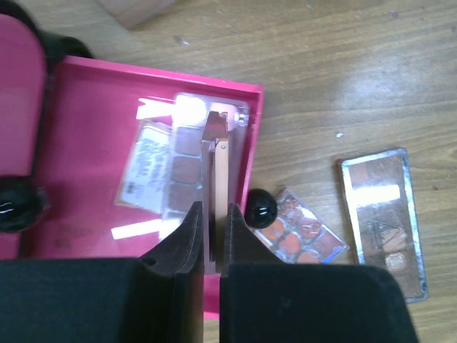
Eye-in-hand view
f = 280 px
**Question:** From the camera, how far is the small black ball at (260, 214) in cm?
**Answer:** 20.1 cm

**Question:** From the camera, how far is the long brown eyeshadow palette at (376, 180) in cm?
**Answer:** 22.1 cm

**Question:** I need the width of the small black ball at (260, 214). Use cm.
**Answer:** 2.3 cm

